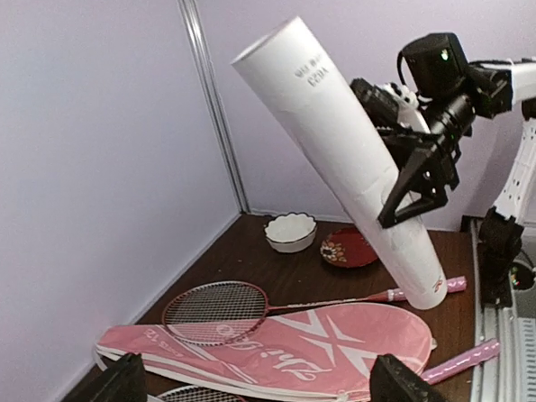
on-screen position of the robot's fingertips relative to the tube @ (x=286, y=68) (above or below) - Below
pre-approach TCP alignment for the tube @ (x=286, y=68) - Right: 0.02 m, then up: 0.10 m
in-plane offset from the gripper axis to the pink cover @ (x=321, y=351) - Right: 0.11 m, then down: 0.32 m
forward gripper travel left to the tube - 0.16 m
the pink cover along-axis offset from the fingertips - 0.28 m
